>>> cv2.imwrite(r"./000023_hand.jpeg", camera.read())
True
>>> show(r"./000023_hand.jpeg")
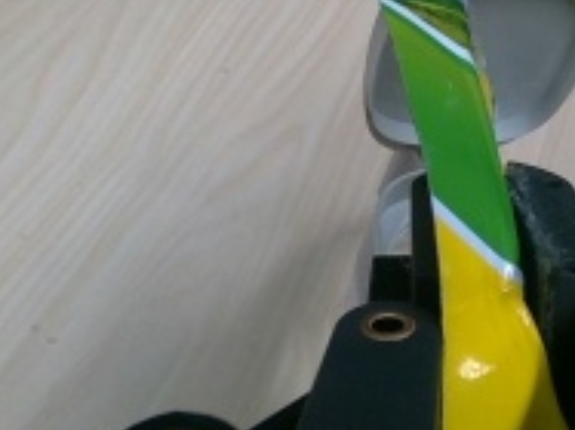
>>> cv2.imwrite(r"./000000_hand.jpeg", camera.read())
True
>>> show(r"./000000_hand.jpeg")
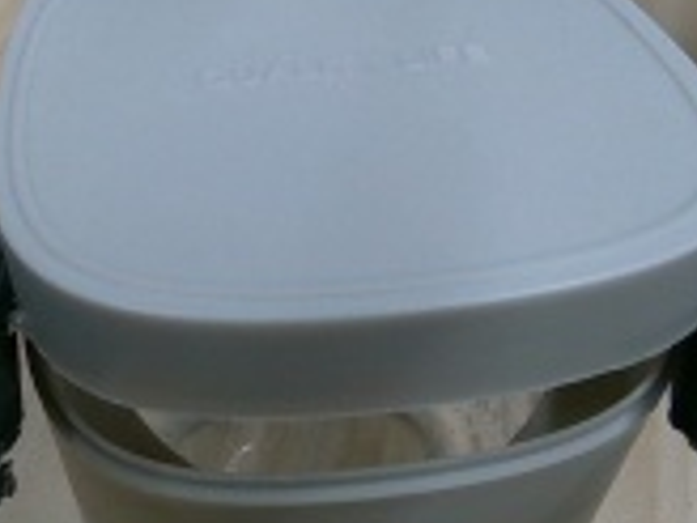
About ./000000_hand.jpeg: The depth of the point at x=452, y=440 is 0.08 meters.
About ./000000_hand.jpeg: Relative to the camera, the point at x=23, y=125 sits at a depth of 0.08 meters.
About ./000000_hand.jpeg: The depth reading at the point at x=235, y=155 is 0.08 meters.
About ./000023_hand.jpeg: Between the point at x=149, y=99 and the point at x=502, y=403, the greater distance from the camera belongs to the point at x=149, y=99.
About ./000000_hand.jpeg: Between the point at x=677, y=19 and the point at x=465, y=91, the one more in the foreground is the point at x=465, y=91.
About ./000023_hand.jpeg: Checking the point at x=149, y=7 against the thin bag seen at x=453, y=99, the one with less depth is the thin bag seen at x=453, y=99.
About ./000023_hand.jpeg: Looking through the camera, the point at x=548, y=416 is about 0.07 meters away.
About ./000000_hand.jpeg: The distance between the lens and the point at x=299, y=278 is 0.07 meters.
